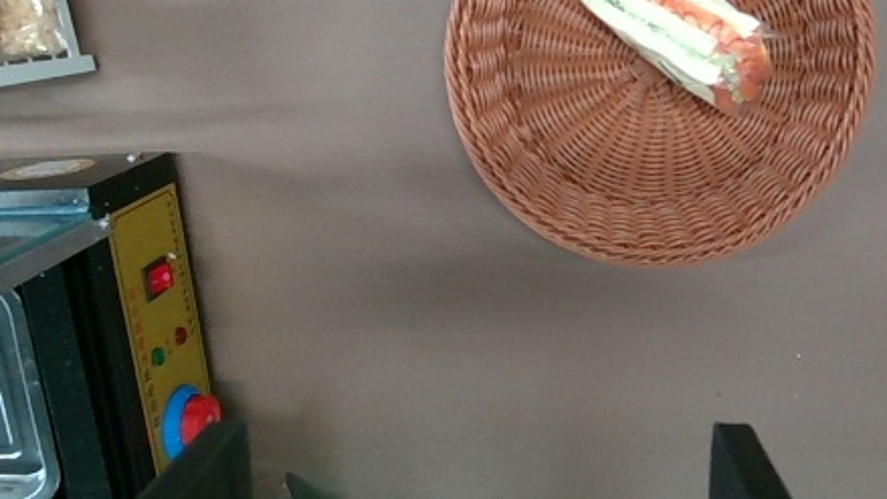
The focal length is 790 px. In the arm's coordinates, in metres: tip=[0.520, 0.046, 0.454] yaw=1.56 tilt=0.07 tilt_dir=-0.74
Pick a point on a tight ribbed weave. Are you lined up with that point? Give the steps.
Tight ribbed weave: pixel (560, 124)
Where the gripper would land: (553, 126)
Gap right in the picture ≈ 0.005 m
Gap up in the picture ≈ 0.001 m
Picture right, in the arm's axes = (cos(yaw), sin(yaw)) = (cos(1.56), sin(1.56)) = (0.011, 1.000)
Picture up, in the arm's axes = (-sin(yaw), cos(yaw)) = (-1.000, 0.011)
Move = gap right · picture right + gap up · picture up = 0.005 · (0.011, 1.000) + 0.001 · (-1.000, 0.011) = (-0.001, 0.005) m
Target = tip + move = (0.520, 0.046) + (-0.001, 0.005) = (0.519, 0.051) m
Distance to move = √((-0.001)² + 0.005²) = 0.005 m
Lined up (within 0.02 m)? 0.005 < 0.02, so yes
